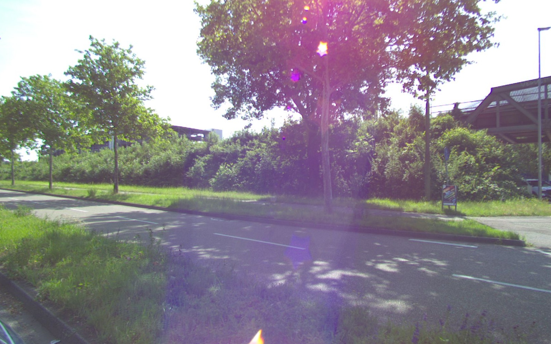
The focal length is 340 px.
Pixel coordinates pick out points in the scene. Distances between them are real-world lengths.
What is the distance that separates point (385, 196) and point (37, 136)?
36171 mm

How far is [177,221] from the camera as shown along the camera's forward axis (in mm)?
12665

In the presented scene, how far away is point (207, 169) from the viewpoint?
3727 centimetres

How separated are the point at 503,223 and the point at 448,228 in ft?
13.1

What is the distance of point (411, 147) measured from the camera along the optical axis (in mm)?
23552

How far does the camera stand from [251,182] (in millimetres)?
31104

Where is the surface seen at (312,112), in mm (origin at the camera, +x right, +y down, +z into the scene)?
(2795, -4447, 25784)

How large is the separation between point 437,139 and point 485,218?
13.7 meters

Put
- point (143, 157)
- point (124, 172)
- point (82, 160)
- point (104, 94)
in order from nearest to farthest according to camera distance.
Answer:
1. point (104, 94)
2. point (124, 172)
3. point (143, 157)
4. point (82, 160)

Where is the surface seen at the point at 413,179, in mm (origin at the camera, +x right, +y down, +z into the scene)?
(8380, 433, 20586)

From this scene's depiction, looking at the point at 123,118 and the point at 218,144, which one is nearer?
the point at 123,118

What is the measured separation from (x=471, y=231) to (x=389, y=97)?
614 cm

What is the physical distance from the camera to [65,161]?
3068 inches

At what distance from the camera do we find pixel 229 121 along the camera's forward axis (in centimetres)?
2693

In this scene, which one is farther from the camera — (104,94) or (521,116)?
(521,116)

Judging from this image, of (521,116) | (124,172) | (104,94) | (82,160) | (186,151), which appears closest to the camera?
(104,94)

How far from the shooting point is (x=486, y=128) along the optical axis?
90.4 ft

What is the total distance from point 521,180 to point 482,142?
333 cm

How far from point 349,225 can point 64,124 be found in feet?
106

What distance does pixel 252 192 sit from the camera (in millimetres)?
29553

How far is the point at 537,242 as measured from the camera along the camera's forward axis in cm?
892

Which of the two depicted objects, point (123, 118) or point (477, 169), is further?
point (123, 118)

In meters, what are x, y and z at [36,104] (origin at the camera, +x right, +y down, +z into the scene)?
(-22.51, -6.20, 31.65)
